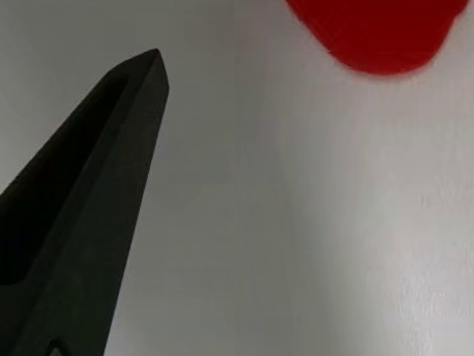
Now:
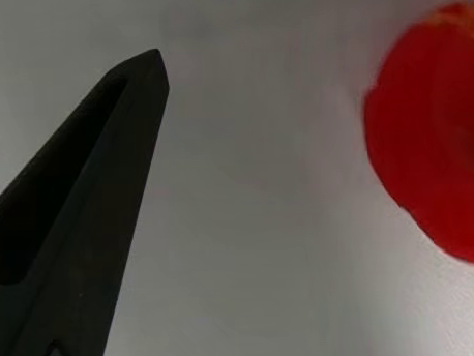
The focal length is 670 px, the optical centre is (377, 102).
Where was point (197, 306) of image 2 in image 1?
hidden
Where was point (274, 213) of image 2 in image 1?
[202, 57]
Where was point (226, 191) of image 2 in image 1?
[159, 36]
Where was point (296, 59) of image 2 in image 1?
out of view
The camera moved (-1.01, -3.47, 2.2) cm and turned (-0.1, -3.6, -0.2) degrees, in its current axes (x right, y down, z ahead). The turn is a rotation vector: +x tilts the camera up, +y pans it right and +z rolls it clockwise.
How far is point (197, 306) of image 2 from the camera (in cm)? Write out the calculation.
In image 1: hidden, so can't triangulate
Estimated depth ≈ 14.3 cm
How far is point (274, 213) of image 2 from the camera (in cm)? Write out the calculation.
In image 1: (202, 57)
Lens distortion: small
Corrected for the turn = (202, 57) rotated by (0.1, 3.6, 0.2) degrees = (246, 56)
Parallax in y = 56 − 213 = -157 px
Pixels from centre = 56 − 102 = -46 px
Depth = (focal length × move down − pixels from centre × move ahead) / parallax = (670 × (-3.47) − (-46) × 2.2) / (-157) = (-2324.9 − (-101.2)) / (-157) = -2223.7 / (-157) = 14.2 cm
